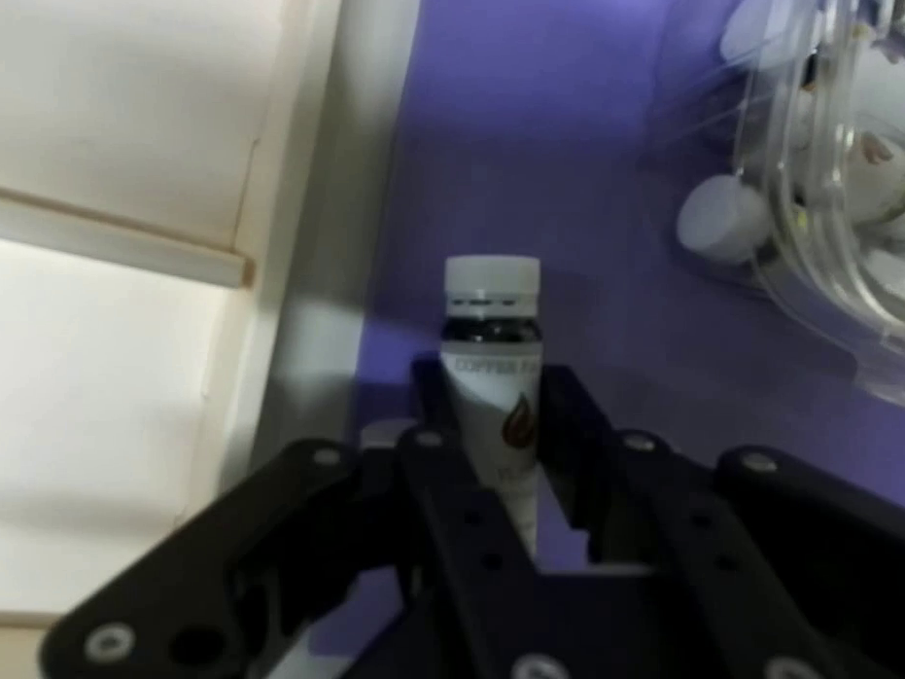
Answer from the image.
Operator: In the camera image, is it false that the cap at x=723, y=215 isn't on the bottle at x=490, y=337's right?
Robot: Yes.
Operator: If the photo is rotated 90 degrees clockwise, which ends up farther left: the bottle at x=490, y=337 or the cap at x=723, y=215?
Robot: The bottle.
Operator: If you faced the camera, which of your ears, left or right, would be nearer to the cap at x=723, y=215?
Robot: Left.
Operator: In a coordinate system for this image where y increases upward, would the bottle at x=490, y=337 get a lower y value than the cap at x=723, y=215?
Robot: Yes.
